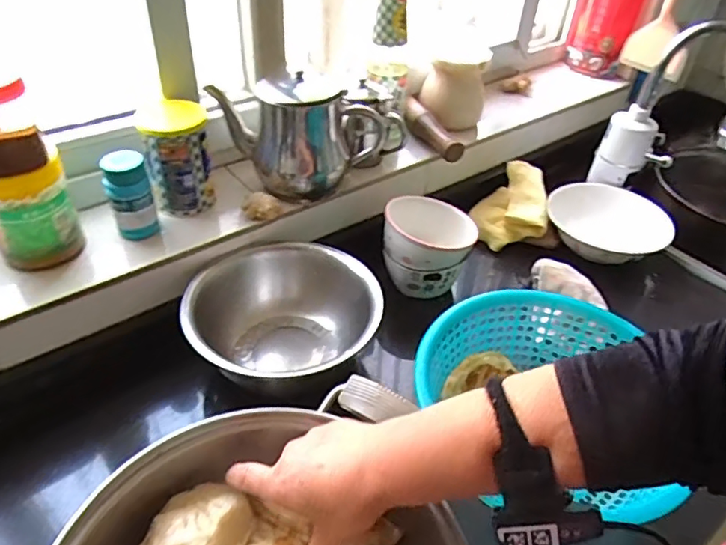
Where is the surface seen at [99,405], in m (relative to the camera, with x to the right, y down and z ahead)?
(-0.351, 0.177, 0.747)

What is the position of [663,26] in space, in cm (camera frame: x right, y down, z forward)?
(53.0, -43.4, 98.8)

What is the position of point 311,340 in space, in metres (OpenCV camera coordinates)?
(-0.065, 0.087, 0.712)

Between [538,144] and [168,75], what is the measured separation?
64.3 centimetres

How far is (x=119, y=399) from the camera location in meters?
0.755

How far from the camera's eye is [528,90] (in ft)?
3.294

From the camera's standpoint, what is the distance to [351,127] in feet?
2.398

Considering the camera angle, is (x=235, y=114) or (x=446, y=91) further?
(x=446, y=91)

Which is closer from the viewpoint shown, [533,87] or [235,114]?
[235,114]

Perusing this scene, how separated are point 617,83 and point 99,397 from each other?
3.409 feet

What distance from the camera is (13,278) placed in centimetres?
62.6

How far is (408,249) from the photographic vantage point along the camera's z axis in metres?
0.700

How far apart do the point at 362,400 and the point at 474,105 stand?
553mm

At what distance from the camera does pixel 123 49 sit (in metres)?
0.652

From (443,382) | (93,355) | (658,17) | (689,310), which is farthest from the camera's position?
(658,17)

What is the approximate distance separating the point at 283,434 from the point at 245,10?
20.52 inches

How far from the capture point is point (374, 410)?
49.8 centimetres

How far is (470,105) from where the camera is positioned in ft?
2.839

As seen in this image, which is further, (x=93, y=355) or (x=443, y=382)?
(x=93, y=355)

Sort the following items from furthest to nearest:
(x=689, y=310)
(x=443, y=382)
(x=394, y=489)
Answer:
(x=689, y=310)
(x=443, y=382)
(x=394, y=489)

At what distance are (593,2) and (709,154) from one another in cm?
37.8

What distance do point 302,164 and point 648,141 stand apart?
1.840 feet

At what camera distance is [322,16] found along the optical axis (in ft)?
2.615
